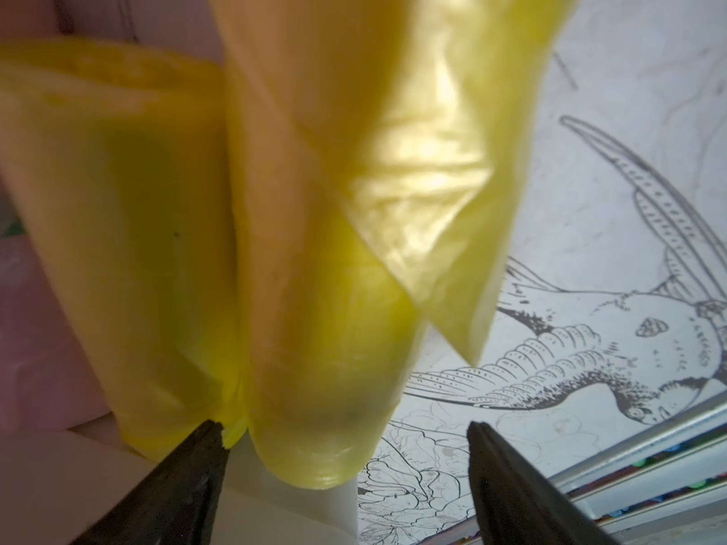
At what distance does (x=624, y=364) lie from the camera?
11.9 cm

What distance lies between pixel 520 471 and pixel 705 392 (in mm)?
99

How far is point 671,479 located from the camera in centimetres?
15.2

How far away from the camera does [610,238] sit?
3.65 inches

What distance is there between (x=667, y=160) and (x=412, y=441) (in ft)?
0.488

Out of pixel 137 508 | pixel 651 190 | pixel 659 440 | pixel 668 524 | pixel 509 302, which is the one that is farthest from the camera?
pixel 668 524

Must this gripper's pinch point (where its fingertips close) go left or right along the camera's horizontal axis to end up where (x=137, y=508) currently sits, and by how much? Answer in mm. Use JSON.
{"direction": "left", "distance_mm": 40}

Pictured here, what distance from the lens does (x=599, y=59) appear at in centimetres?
7.0

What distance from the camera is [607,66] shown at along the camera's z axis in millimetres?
70

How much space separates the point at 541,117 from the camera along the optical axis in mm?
77

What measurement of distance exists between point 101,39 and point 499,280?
0.424ft

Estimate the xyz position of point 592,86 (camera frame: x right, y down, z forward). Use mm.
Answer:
(52, -40, 73)

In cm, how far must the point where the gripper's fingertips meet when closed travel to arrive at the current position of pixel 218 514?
5.9

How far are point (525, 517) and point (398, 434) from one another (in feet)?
0.313

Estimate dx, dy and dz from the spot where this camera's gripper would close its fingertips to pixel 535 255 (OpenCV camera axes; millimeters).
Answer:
(58, -54, 2)

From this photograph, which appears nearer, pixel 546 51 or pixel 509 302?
pixel 546 51

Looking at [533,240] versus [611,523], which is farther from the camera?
[611,523]

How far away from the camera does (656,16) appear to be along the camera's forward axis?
65 millimetres

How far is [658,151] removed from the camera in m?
0.079

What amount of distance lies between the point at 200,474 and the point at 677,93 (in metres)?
0.141

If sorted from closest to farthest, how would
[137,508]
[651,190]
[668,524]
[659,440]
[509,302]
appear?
[137,508] < [651,190] < [509,302] < [659,440] < [668,524]

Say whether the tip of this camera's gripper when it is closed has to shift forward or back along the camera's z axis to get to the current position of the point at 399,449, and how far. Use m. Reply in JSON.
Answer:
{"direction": "forward", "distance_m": 0.077}

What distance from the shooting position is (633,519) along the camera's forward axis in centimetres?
17.8

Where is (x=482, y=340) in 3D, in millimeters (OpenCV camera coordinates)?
(43, 23, 115)

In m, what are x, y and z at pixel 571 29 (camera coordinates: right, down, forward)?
(0.044, -0.049, 0.067)

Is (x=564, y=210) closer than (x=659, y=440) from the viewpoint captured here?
Yes

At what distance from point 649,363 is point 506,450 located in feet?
0.246
